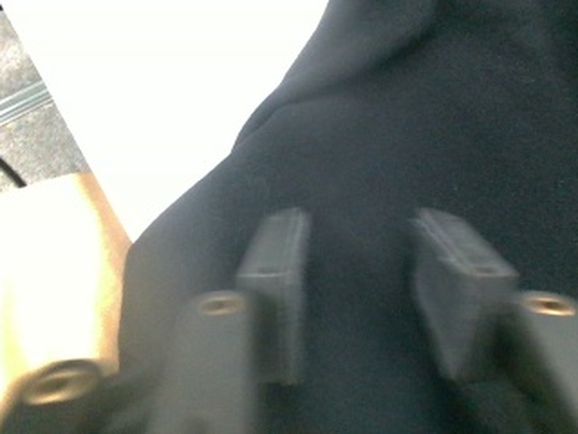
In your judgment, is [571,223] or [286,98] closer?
[571,223]

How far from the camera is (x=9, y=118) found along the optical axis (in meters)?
1.122

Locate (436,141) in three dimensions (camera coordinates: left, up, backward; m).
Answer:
(-0.062, 0.032, -0.160)

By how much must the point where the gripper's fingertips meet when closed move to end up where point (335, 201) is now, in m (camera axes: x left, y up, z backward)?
(0.002, 0.012, -0.035)

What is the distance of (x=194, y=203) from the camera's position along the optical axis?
5.58 inches

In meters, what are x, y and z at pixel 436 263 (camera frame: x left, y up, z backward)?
(-0.033, -0.010, -0.085)

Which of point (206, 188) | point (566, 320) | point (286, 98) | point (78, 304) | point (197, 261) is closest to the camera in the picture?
point (566, 320)

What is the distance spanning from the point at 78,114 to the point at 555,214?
0.188m

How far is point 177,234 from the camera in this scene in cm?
13.2

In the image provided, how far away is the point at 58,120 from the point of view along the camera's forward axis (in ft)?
3.618

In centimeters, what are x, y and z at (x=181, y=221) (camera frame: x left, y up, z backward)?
(3.6, -0.1, -13.6)

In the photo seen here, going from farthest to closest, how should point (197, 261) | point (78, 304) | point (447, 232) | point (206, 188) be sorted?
point (78, 304) → point (206, 188) → point (197, 261) → point (447, 232)

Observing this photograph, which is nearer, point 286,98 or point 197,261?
point 197,261

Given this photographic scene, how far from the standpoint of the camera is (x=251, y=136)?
16.4cm

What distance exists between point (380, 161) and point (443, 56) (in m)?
0.062

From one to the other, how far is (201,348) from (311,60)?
0.482ft

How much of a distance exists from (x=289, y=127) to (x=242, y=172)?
1.15 inches

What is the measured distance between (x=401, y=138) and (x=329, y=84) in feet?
0.131

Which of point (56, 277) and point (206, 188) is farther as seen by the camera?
point (56, 277)

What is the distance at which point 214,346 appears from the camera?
0.061 metres

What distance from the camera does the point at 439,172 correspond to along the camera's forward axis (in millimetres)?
155

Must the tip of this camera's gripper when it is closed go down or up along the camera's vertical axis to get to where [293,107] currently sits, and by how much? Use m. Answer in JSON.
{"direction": "up", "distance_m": 0.053}

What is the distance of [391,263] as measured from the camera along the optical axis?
0.415 feet

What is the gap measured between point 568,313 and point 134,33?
19.3 cm

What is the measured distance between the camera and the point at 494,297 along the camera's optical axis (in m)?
0.068

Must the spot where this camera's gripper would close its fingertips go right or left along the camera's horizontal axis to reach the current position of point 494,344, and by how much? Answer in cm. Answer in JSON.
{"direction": "right", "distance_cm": 2.0}

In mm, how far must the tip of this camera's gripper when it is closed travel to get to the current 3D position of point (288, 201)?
40
